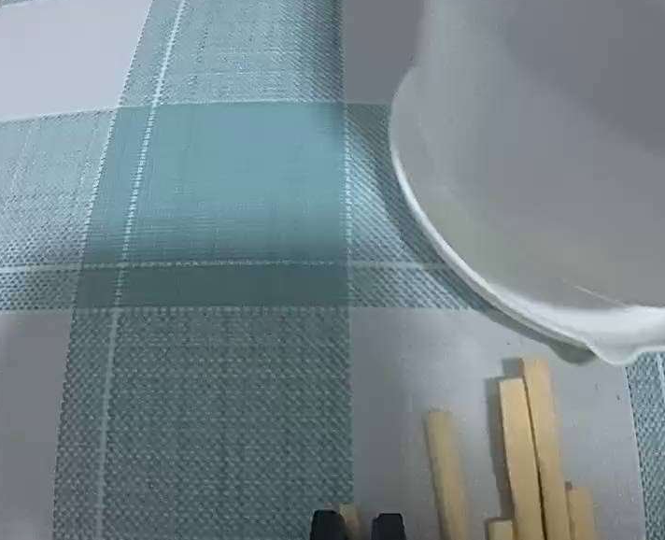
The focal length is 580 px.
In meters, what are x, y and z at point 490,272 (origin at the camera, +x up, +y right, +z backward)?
(0.000, 0.036, -0.131)

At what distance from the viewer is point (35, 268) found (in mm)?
135

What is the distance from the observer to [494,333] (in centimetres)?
13.1

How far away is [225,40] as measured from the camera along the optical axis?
0.18 metres

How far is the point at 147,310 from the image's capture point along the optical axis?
0.427ft

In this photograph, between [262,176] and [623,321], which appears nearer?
[623,321]

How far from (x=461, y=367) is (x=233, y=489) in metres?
0.06

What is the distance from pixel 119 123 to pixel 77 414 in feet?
0.28

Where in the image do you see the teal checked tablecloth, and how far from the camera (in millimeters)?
(166, 334), 127 millimeters

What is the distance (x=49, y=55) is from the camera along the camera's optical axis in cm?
17.4

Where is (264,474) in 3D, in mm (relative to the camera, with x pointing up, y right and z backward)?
(-42, -14, -113)

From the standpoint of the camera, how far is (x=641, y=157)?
0.270ft

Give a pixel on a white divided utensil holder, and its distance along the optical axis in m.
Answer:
(652, 63), 0.068 m

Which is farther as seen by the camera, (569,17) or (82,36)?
(82,36)

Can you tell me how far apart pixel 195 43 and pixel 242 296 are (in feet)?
0.31

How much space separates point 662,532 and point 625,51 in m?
0.10

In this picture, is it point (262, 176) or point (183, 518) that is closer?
point (183, 518)

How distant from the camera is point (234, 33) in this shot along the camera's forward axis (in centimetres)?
17.8

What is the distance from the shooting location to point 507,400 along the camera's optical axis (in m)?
0.12
